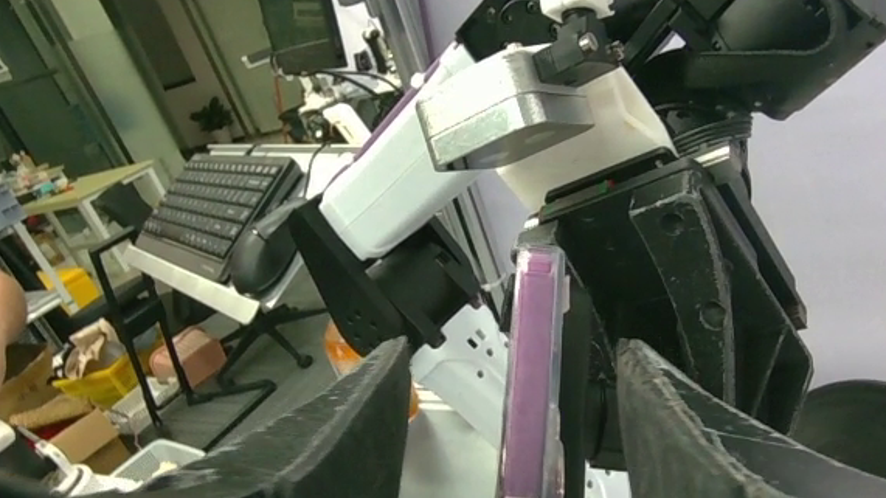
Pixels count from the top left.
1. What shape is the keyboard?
It is a long, flat rectangle.
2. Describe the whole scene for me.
Black gripper fingers are in the foreground around a narrow purple item, with black and white robot arm parts behind it. To the left, a black keyboard and mouse rest on a light surface. Further back there are tables, boxes, a yellow crate and a potted plant in an office-like room.
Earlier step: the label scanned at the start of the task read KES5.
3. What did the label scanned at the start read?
KES5
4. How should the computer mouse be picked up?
Gently, by its sides.
